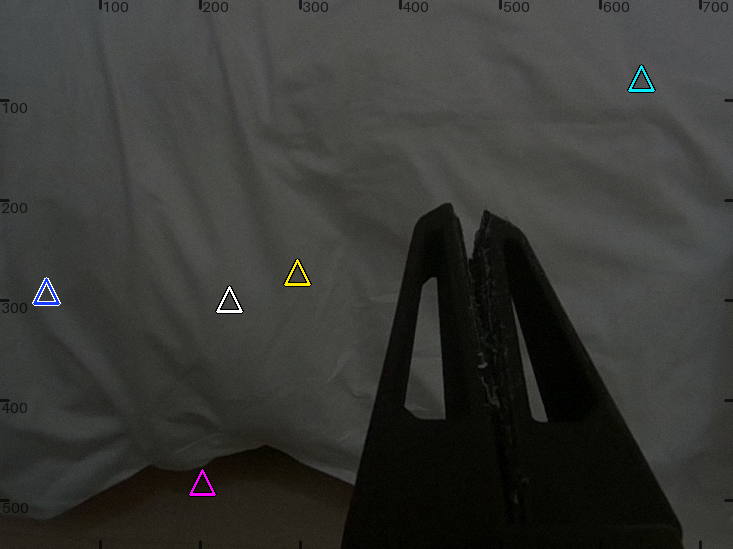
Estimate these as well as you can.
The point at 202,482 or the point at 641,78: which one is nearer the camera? The point at 641,78
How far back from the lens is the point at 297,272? Approximately 471 millimeters
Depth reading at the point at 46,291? Approximately 516 millimeters
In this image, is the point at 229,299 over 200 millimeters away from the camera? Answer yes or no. Yes
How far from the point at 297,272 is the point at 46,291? Approximately 206 millimeters
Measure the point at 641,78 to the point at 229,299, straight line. Approximately 331 millimeters
